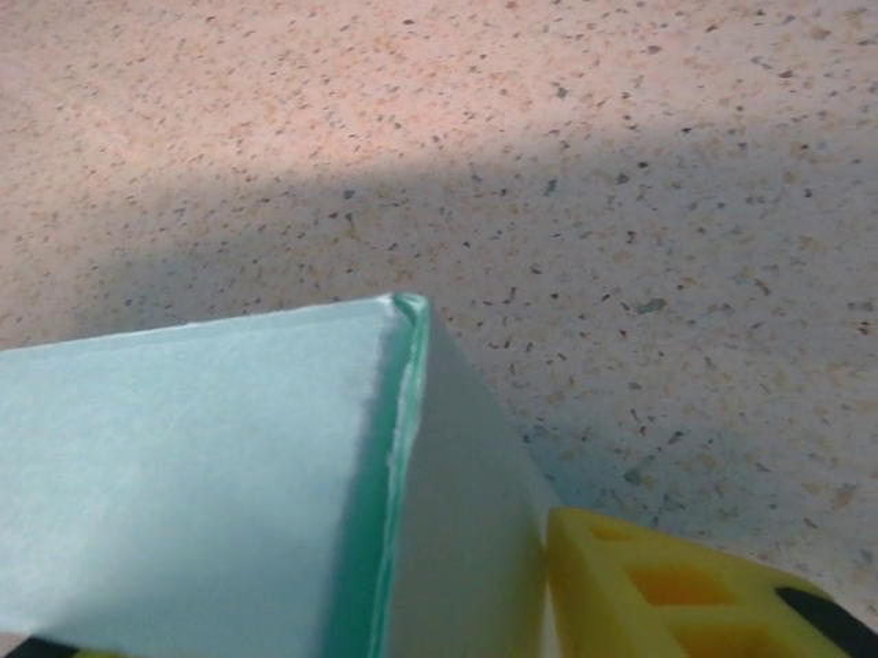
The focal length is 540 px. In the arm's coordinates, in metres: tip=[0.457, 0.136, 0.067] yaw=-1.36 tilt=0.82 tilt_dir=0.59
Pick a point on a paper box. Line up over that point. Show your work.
Paper box: at (294, 483)
Going straight down, the gripper lands at: (525, 519)
Error right in the image ≈ 0.000 m
Error up in the image ≈ 0.008 m
Image right, in the arm's axes = (cos(yaw), sin(yaw)) = (cos(-1.36), sin(-1.36)) = (0.209, -0.978)
Image up, in the arm's axes = (-sin(yaw), cos(yaw)) = (0.978, 0.209)
Move = error right × image right + error up × image up = 0.000 × (0.209, -0.978) + 0.008 × (0.978, 0.209) = (0.008, 0.002) m
Target = tip + move = (0.457, 0.136) + (0.008, 0.002) = (0.465, 0.138) m
Length of the move = √(0.008² + 0.002²) = 0.008 m
Lined up to begin with (within 0.02 m)? 0.008 < 0.02, so yes
